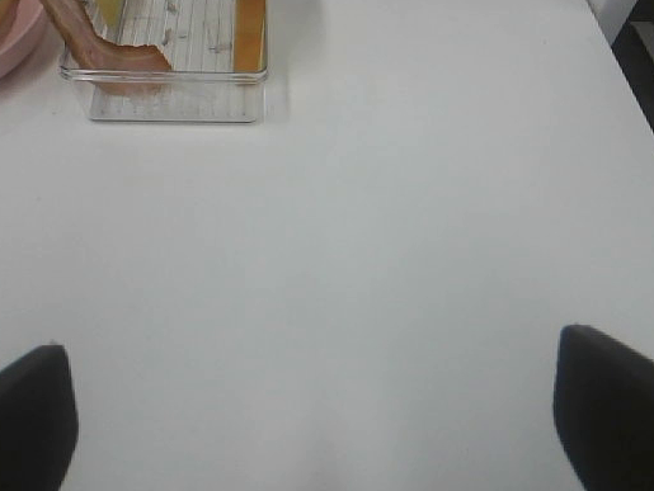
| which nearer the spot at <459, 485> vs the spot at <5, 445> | The spot at <5, 445>. |
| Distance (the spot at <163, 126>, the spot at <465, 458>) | 11.2in. |
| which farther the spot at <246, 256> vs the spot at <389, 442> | The spot at <246, 256>. |
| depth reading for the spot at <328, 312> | 14.6in. |
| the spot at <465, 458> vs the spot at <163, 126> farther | The spot at <163, 126>. |
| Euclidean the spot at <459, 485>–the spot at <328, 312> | 4.4in. |
